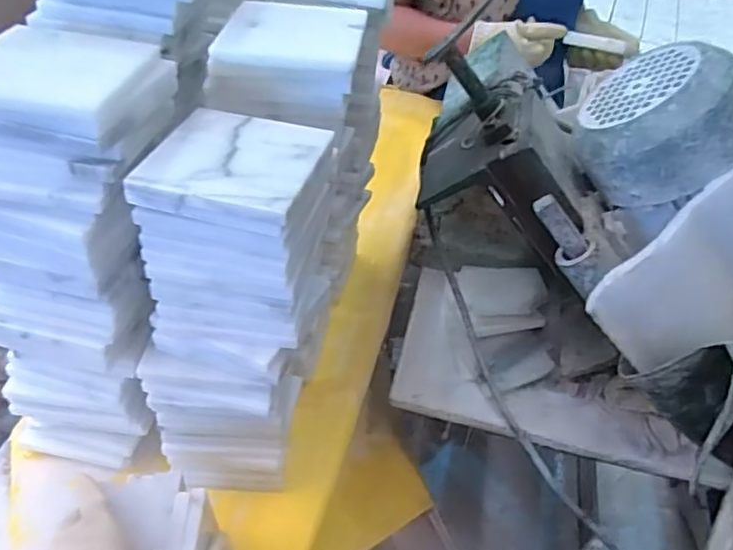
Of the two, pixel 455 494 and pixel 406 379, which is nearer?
pixel 406 379

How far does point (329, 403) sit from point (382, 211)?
34.2 cm

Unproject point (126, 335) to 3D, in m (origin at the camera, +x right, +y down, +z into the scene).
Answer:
(-0.188, 0.047, 0.496)

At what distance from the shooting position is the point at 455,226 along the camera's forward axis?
89.9 cm

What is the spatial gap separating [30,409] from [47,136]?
271 millimetres

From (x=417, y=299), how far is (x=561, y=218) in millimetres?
346

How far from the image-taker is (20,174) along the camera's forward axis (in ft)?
1.293

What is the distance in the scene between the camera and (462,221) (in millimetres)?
890

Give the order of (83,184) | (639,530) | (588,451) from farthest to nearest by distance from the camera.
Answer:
1. (639,530)
2. (588,451)
3. (83,184)

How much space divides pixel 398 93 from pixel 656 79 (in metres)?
0.690

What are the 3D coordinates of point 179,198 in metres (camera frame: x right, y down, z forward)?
(-0.109, -0.045, 0.370)

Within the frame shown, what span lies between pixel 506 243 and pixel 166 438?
1.747ft

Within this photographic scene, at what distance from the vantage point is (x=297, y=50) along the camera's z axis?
448 mm

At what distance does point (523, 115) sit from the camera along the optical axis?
0.645 meters

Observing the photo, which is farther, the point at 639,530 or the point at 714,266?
the point at 639,530

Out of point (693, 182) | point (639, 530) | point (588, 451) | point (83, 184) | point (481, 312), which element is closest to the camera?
point (83, 184)

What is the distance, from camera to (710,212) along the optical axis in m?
0.556

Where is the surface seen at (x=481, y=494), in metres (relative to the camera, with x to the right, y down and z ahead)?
(0.268, 0.511, 1.489)

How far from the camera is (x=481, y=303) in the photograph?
2.766 ft

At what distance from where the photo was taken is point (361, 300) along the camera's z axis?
78.0cm

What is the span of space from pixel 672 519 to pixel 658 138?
1163 mm

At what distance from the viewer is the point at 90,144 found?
366mm

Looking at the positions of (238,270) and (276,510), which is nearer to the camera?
(238,270)
